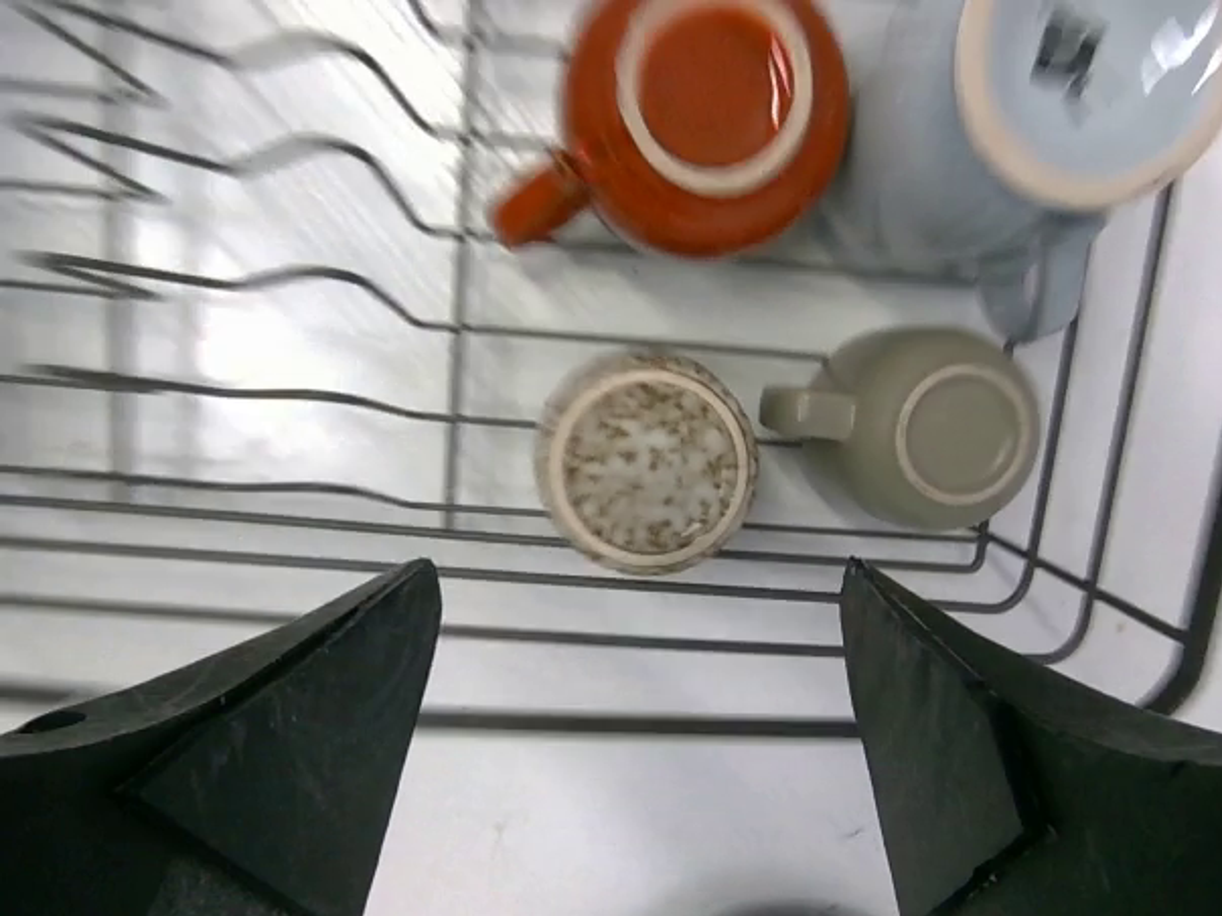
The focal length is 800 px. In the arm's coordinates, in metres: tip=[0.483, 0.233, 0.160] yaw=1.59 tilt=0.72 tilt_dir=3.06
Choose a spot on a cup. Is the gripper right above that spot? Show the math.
Cup: at (645, 444)
Spot straight below the gripper: (625, 501)
Offset right in the image: about 0.005 m
Offset up in the image: about 0.017 m
Image right, in the arm's axes = (cos(yaw), sin(yaw)) = (cos(1.59), sin(1.59)) = (-0.019, 1.000)
Image up, in the arm's axes = (-sin(yaw), cos(yaw)) = (-1.000, -0.019)
Move = offset right * image right + offset up * image up = 0.005 * (-0.019, 1.000) + 0.017 * (-1.000, -0.019) = (-0.017, 0.005) m
New position = tip + move = (0.483, 0.233) + (-0.017, 0.005) = (0.466, 0.238) m
Length of the move = sqrt((-0.017)^2 + 0.005^2) = 0.018 m
Lined up (within 0.02 m)? 0.018 < 0.02, so yes
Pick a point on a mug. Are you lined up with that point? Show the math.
Mug: at (704, 106)
Spot straight below the gripper: (625, 501)
Offset right in the image: about 0.020 m
Offset up in the image: about 0.104 m
Image right, in the arm's axes = (cos(yaw), sin(yaw)) = (cos(1.59), sin(1.59)) = (-0.019, 1.000)
Image up, in the arm's axes = (-sin(yaw), cos(yaw)) = (-1.000, -0.019)
Move = offset right * image right + offset up * image up = 0.020 * (-0.019, 1.000) + 0.104 * (-1.000, -0.019) = (-0.104, 0.018) m
New position = tip + move = (0.483, 0.233) + (-0.104, 0.018) = (0.379, 0.251) m
Length of the move = sqrt((-0.104)^2 + 0.018^2) = 0.106 m
Lined up (within 0.02 m)? 0.106 >= 0.02, so no
